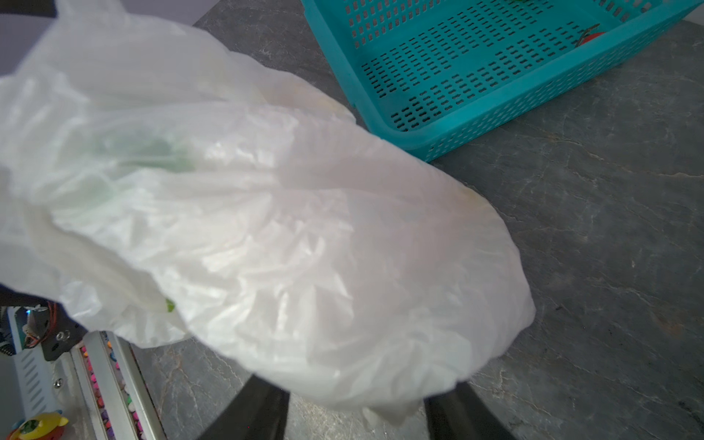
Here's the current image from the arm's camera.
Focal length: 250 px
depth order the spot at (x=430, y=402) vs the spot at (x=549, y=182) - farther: The spot at (x=549, y=182)
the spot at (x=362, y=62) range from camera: 14.3 inches
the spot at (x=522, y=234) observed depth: 9.7 inches
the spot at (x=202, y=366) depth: 10.7 inches
